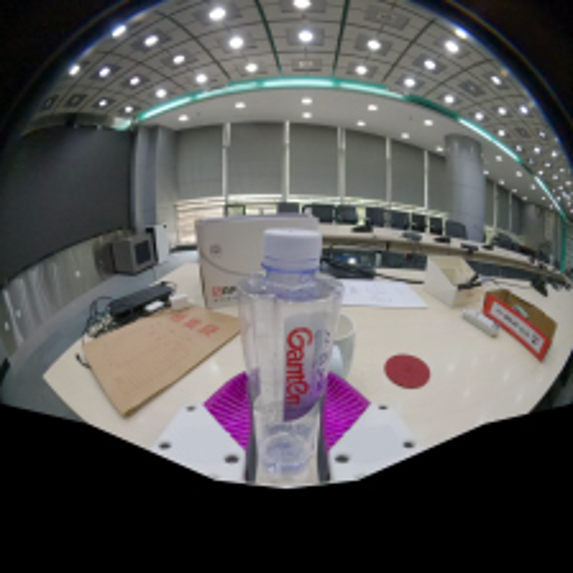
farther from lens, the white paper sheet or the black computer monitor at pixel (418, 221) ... The black computer monitor
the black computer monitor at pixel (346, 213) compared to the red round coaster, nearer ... The red round coaster
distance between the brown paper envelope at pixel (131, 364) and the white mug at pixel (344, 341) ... 37.0 centimetres
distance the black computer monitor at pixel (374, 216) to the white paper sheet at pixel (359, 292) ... 497.1 centimetres
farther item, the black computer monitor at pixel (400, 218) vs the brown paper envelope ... The black computer monitor
